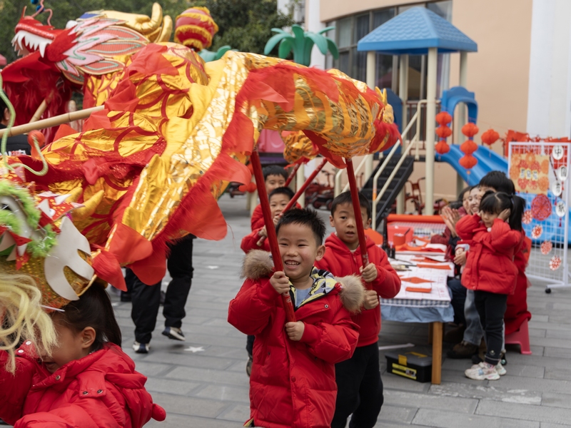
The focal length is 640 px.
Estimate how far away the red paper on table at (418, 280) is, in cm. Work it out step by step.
Edges: (401, 280), (431, 280)
Real span ≈ 21.5 cm
Span in the image = 431 - 401 = 30 px
Distance from the camera = focal length × real span / span in the image = 640 × 21.5 / 30 = 458.7 cm
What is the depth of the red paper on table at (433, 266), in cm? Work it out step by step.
Edges: (416, 264), (450, 267)
Real span ≈ 26.7 cm
Span in the image = √((450 - 416)² + (267 - 264)²) = 34 px
Distance from the camera = focal length × real span / span in the image = 640 × 26.7 / 34 = 502.6 cm
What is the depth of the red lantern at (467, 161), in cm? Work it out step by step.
Edges: (458, 161), (477, 161)
Real span ≈ 26.1 cm
Span in the image = 477 - 458 = 19 px
Distance from the camera = focal length × real span / span in the image = 640 × 26.1 / 19 = 879.2 cm
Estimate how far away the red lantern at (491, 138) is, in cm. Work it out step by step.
Edges: (482, 142), (496, 131)
Real span ≈ 25.8 cm
Span in the image = √((496 - 482)² + (142 - 131)²) = 18 px
Distance from the camera = focal length × real span / span in the image = 640 × 25.8 / 18 = 917.3 cm
